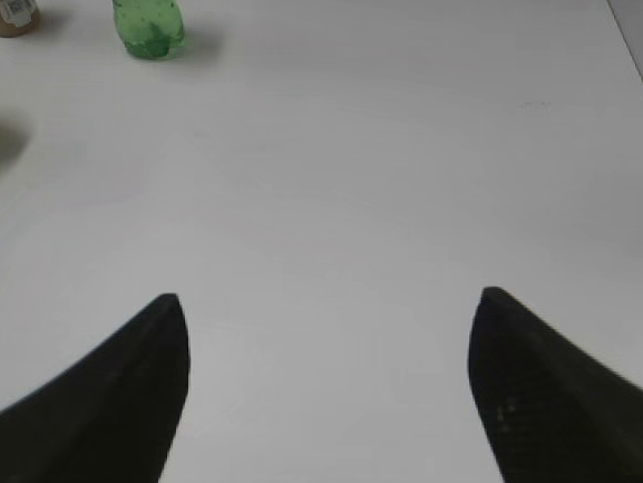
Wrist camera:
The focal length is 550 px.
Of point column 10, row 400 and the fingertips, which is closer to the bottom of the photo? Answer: point column 10, row 400
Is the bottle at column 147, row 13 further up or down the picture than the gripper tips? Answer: up
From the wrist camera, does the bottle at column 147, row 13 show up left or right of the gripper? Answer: left
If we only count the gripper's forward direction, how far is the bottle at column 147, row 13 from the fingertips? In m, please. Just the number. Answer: 0.415
